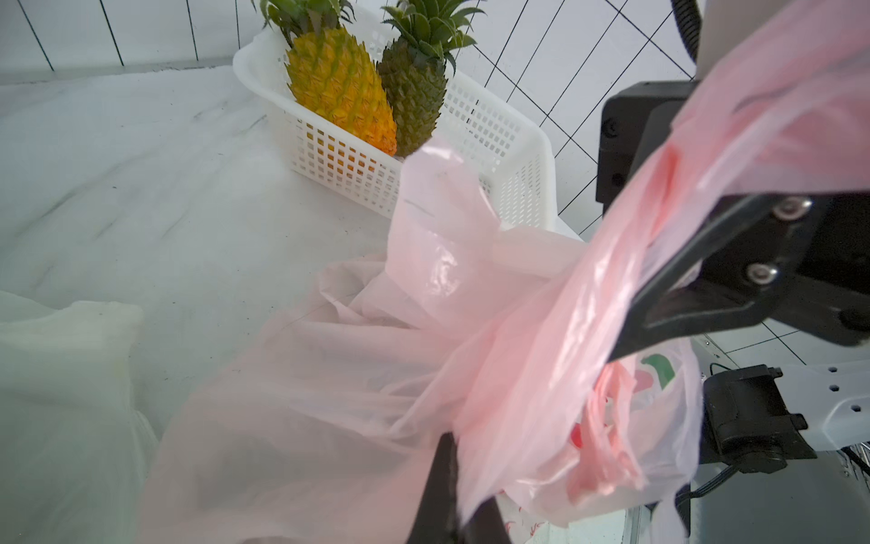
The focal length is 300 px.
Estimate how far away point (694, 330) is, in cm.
8.5
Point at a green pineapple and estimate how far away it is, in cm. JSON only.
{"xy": [430, 23], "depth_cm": 32.6}
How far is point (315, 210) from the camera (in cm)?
34.0
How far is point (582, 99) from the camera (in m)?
0.523
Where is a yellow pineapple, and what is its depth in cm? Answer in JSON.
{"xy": [336, 85], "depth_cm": 29.2}
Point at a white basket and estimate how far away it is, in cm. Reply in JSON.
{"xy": [496, 138], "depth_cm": 49.2}
